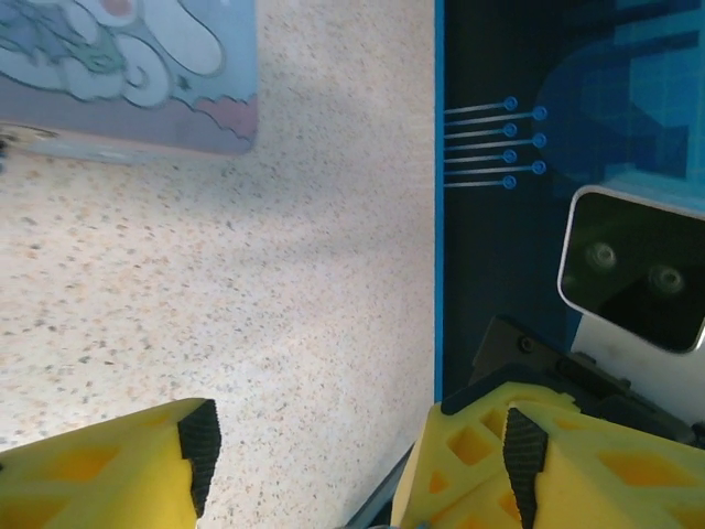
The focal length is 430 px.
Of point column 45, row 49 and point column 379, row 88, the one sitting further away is point column 379, row 88.
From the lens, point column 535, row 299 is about 60.8 cm away.
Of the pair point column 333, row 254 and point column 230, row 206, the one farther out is point column 333, row 254.
